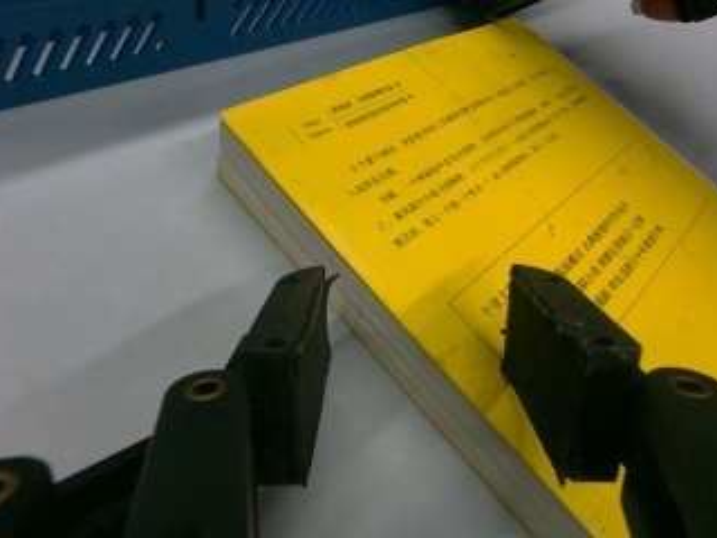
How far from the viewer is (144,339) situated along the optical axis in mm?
113

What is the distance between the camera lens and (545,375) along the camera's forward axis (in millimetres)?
76

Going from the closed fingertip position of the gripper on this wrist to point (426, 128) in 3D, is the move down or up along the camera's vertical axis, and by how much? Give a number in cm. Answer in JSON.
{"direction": "up", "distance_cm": 4.8}

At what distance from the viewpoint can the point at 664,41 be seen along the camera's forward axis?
0.867 ft

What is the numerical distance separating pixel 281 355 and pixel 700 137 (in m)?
0.246

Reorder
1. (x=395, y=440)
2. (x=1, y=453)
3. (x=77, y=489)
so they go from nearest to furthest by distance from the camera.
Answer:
(x=77, y=489), (x=1, y=453), (x=395, y=440)

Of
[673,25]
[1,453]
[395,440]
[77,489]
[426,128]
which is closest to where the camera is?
[77,489]

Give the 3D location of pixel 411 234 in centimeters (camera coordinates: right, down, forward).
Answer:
(1.3, -0.8, 11.8)

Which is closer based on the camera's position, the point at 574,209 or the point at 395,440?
the point at 395,440

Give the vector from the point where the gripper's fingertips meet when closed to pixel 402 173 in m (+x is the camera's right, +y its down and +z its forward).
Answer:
(-0.003, -0.032, 0.014)

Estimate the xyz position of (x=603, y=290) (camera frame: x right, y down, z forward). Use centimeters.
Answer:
(6.6, 0.6, 12.8)

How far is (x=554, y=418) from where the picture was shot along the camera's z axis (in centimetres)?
7.3

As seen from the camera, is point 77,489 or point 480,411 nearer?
point 77,489

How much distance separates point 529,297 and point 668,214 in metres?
0.106

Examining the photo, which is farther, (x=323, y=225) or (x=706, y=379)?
(x=323, y=225)

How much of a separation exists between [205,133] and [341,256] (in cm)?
6.7

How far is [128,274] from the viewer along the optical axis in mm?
120

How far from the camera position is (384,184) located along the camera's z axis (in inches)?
4.84

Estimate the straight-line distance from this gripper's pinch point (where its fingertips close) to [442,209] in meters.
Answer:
0.027

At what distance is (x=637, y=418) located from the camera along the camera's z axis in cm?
6.2

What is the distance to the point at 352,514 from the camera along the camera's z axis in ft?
0.348

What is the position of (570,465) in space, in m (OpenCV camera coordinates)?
(0.031, 0.029, 0.070)

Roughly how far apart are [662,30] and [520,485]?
0.940ft

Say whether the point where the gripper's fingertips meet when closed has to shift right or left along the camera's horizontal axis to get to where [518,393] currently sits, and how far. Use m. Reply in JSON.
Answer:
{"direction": "right", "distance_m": 0.017}

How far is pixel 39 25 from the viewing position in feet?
0.395

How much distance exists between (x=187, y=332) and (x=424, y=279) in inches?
2.25

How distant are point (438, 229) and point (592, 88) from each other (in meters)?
0.112
